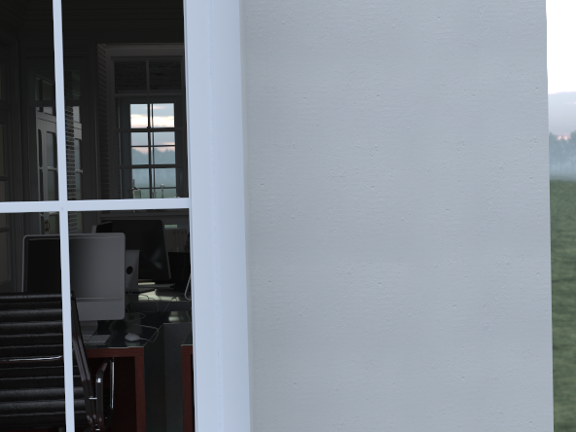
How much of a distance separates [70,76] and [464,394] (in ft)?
20.1

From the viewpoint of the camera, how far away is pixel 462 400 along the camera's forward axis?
2004 millimetres

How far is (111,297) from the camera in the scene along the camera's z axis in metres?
4.19

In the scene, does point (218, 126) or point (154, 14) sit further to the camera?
point (154, 14)

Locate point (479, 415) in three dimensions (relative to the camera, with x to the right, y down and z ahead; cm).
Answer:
(45, 47, 200)

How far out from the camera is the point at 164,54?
7.75 meters

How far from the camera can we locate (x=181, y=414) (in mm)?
4491

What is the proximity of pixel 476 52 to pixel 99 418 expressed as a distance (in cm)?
243

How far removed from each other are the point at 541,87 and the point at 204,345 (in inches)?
38.2

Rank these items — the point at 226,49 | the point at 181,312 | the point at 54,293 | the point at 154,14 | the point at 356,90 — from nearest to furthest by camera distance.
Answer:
the point at 226,49, the point at 356,90, the point at 54,293, the point at 181,312, the point at 154,14

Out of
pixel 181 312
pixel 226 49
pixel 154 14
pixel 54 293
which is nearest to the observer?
pixel 226 49

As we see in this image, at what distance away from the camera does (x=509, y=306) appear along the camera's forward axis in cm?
199

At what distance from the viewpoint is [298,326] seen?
2.00 m

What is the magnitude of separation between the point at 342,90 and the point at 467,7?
1.14 ft

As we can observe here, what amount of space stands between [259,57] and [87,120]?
5.73 metres

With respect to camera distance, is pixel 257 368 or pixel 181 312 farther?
pixel 181 312

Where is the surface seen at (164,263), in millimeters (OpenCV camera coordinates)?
(-818, 314, 5813)

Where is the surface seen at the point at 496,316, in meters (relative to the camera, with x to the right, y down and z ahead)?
(0.49, 0.24, 2.00)

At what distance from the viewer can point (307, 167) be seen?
6.50ft

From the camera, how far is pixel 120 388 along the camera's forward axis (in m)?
4.86

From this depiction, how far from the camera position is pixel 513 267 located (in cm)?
199

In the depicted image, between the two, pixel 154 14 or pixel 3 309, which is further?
pixel 154 14

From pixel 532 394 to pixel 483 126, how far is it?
642mm
